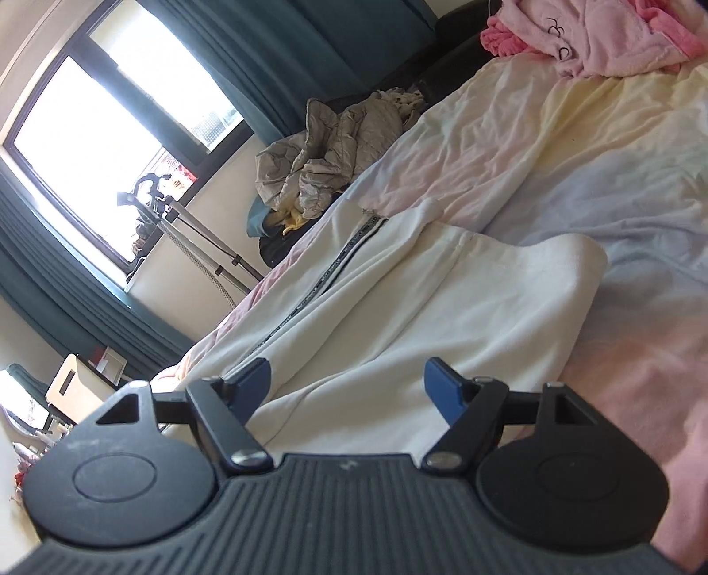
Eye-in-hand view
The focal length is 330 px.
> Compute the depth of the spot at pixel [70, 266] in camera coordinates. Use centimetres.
About 134.7cm.
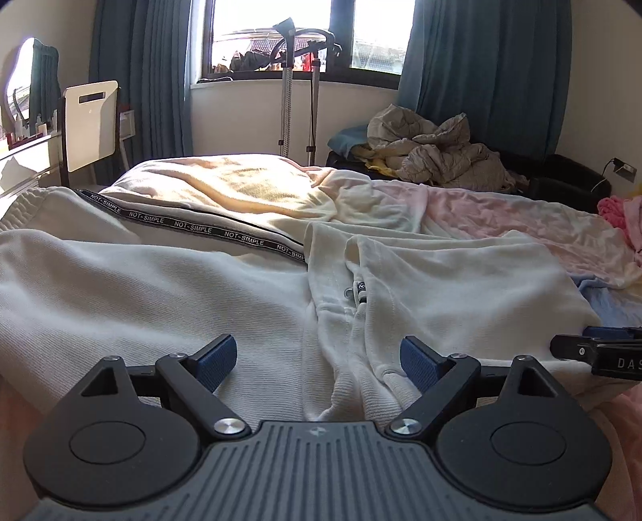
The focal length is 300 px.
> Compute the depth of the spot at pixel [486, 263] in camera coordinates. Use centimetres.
About 23.6cm.
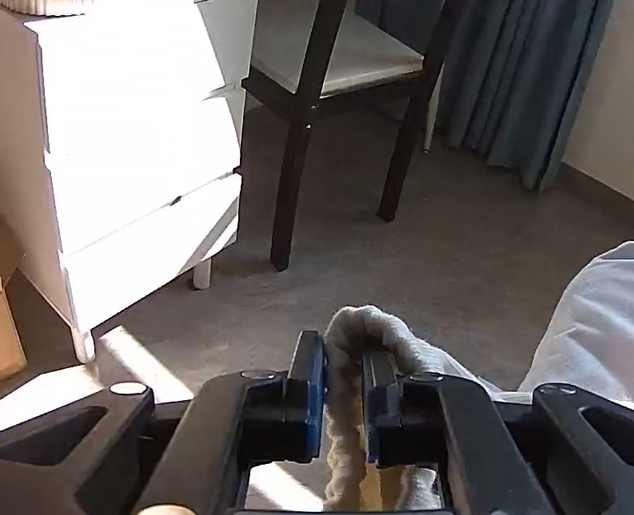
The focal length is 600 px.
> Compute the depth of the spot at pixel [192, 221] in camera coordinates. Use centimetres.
About 93.8cm.
